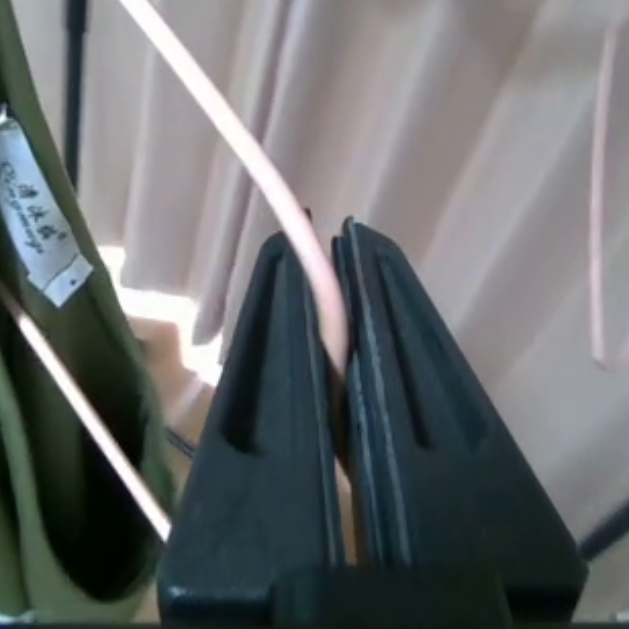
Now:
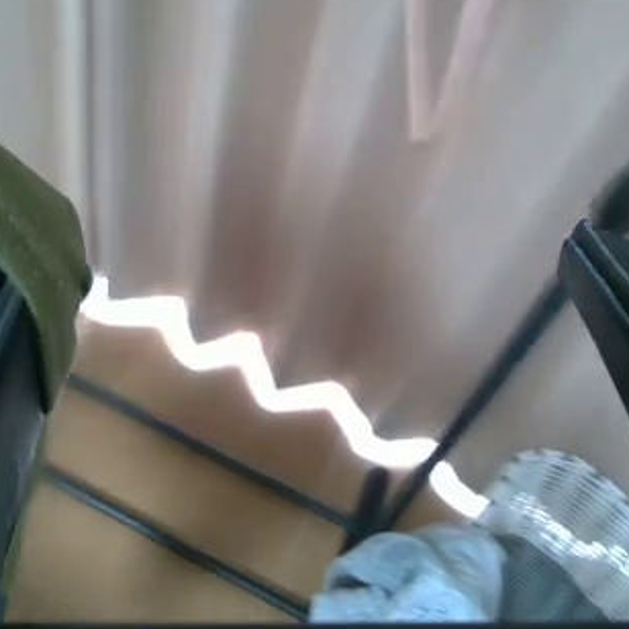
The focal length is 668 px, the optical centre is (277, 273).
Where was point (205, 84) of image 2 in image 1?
[352, 200]
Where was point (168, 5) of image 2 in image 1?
[333, 128]
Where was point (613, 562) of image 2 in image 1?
out of view
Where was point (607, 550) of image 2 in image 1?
out of view
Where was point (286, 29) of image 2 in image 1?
[440, 167]
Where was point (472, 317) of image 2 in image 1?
[577, 460]
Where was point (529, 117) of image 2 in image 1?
out of view
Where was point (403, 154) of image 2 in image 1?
[532, 294]
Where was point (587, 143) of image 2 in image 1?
out of view
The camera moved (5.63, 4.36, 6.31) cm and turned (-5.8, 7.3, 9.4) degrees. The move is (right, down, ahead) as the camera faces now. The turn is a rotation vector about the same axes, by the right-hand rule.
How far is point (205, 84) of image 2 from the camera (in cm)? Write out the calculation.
Same point in image 1: (352, 200)
Lens distortion: small
Corrected for the turn = (352, 200) rotated by (5.8, -7.3, -9.4) degrees = (249, 127)
Disparity in x = 249 - 205 = 44 px
Pixels from centre = 249 - 277 = -28 px
Depth = (focal length × move right - pixels from centre × move ahead) / disparity = (668 × 5.63 - (-28) × 6.31) / 44 = (3760.84 - (-176.68)) / 44 = 3937.52 / 44 = 89.5 cm
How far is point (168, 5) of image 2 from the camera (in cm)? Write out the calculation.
Same point in image 1: (333, 128)
Lens distortion: small
Corrected for the turn = (333, 128) rotated by (5.8, -7.3, -9.4) degrees = (218, 55)
Disparity in x = 218 - 168 = 50 px
Pixels from centre = 218 - 277 = -59 px
Depth = (focal length × move right - pixels from centre × move ahead) / disparity = (668 × 5.63 - (-59) × 6.31) / 50 = (3760.84 - (-372.29)) / 50 = 4133.13 / 50 = 82.7 cm
